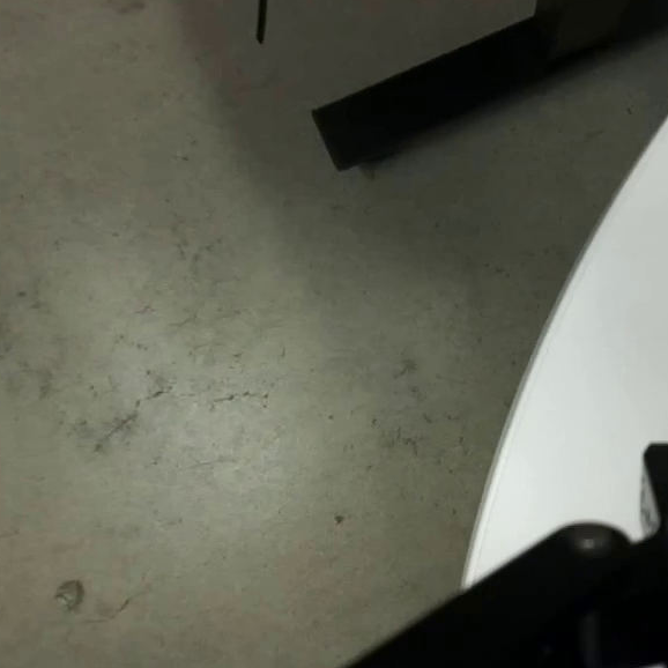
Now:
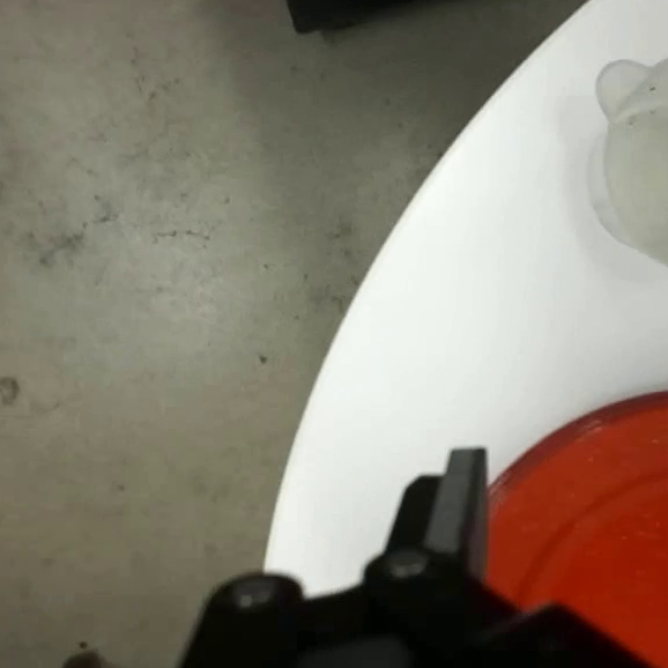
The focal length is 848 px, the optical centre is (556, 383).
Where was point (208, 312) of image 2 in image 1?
[276, 476]
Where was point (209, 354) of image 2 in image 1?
[281, 521]
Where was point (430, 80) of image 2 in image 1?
[478, 196]
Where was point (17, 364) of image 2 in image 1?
[80, 564]
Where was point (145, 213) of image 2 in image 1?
[199, 381]
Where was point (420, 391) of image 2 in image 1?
hidden
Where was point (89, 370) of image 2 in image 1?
[156, 558]
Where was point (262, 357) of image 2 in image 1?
[338, 516]
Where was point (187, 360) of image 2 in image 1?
[259, 531]
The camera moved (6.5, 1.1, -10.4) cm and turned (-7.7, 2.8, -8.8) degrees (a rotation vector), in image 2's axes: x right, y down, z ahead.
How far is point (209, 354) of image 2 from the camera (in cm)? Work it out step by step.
Same point in image 1: (281, 521)
Lens distortion: small
Corrected for the turn = (281, 521) rotated by (7.7, -2.8, 8.8) degrees = (228, 361)
Disparity in x = 228 − 209 = 19 px
Pixels from centre = 228 − 556 = -328 px
Depth = (focal length × move right − pixels from centre × move ahead) ÷ disparity = (848 × 6.5 − (-328) × (-10.4)) ÷ 19 = (5512 − 3411.2) ÷ 19 = 2100.8 ÷ 19 = 110.6 cm
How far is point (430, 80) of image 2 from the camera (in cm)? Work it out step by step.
Same point in image 1: (478, 196)
Lens distortion: small
Corrected for the turn = (478, 196) rotated by (7.7, -2.8, 8.8) degrees = (472, 58)
Disparity in x = 472 − 430 = 42 px
Pixels from centre = 472 − 556 = -84 px
Depth = (focal length × move right − pixels from centre × move ahead) ÷ disparity = (848 × 6.5 − (-84) × (-10.4)) ÷ 42 = (5512 − 873.6) ÷ 42 = 4638.4 ÷ 42 = 110.4 cm
